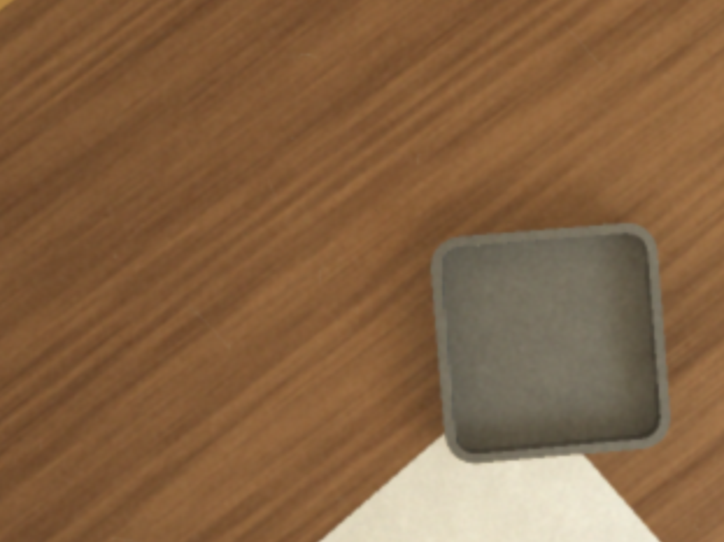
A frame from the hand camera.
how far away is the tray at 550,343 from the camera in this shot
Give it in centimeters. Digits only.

46.0

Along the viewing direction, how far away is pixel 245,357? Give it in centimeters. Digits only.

48.4

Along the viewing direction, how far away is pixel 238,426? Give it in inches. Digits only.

19.1

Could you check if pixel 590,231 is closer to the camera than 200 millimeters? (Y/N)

N

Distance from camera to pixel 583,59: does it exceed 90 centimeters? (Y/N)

N

